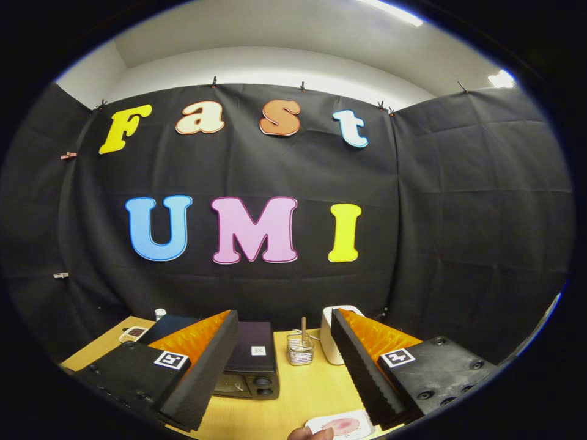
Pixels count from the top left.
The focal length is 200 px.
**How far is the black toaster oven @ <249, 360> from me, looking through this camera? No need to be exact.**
about 12 inches

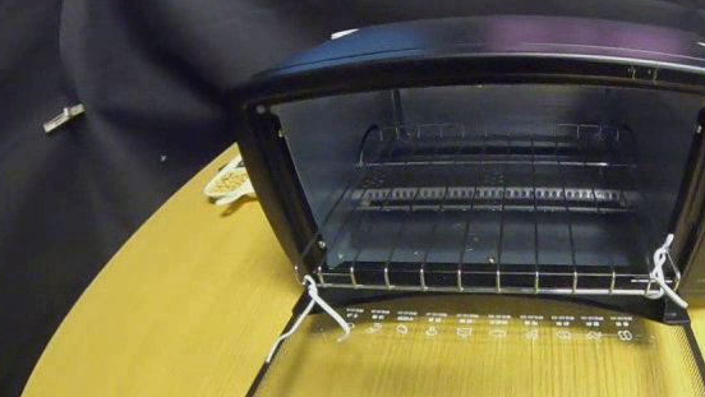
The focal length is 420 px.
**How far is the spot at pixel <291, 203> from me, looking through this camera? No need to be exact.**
about 10 inches

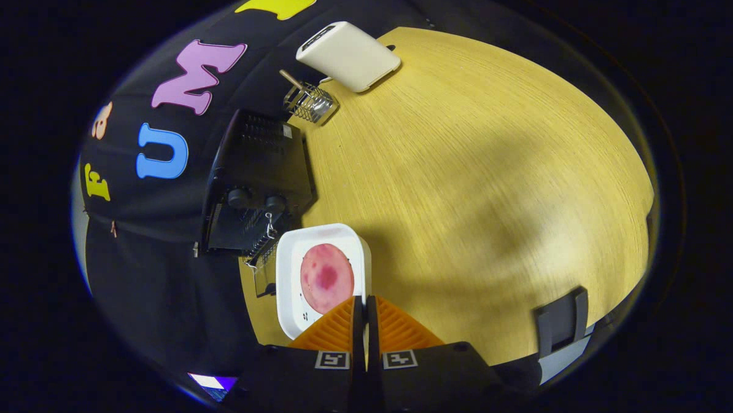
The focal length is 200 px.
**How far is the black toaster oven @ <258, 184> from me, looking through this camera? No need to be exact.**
about 11 inches

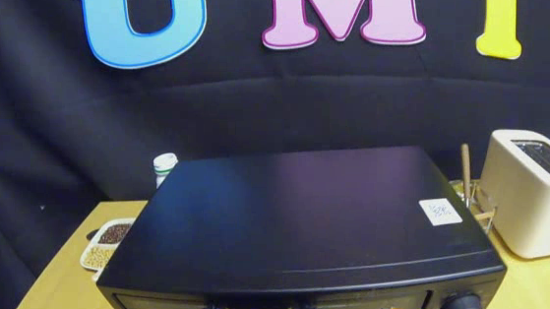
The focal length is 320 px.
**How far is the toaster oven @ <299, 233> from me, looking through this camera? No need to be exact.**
about 9 inches

